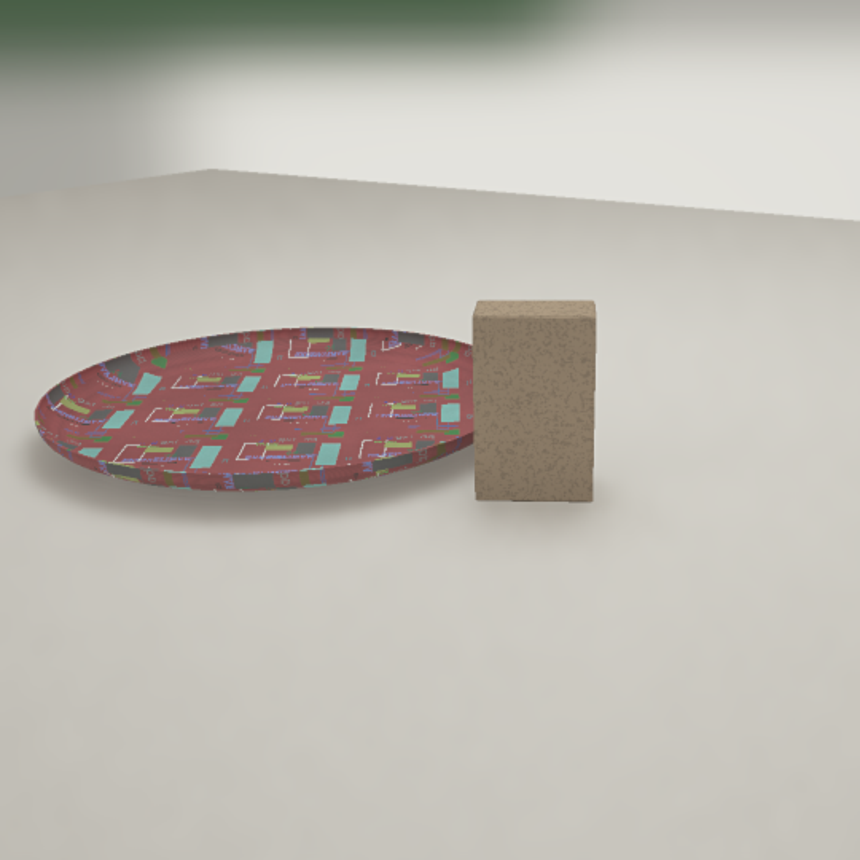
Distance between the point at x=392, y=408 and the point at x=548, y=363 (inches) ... 5.4
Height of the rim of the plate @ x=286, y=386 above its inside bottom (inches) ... 0.5
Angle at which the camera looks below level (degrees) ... 20
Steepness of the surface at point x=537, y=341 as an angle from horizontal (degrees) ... 90
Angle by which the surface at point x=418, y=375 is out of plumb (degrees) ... 89
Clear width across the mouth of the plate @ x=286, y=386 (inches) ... 8.6
